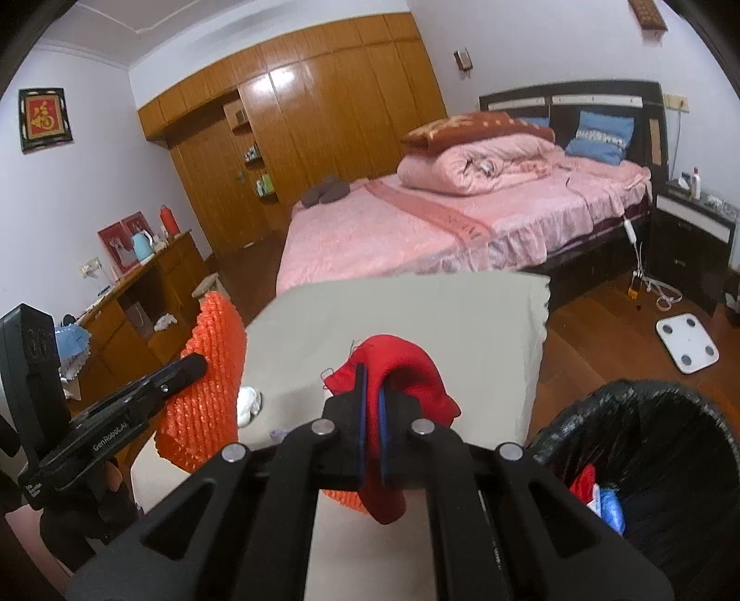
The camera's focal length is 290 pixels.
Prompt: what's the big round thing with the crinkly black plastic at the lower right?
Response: it looks like a bin lined with a black plastic bag.

Prompt: Work out how far the spot at <147, 254> is from the camera's viewpoint. (Unit: cm)
Response: The spot at <147, 254> sits about 164 centimeters away.

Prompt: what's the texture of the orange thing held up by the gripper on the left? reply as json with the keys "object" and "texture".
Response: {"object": "orange cloth", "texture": "bumpy"}

Prompt: Estimate, in the real 3D scene, the distance from the red cloth located at <401, 364> to the table located at <462, 315>. (Unit: cm)
Response: roughly 34 centimeters

Prompt: Where along the depth axis is the table located at <462, 315>, counting from the camera in cm?
Response: The depth is 43 centimeters.

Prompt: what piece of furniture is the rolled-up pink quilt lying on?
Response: the bed

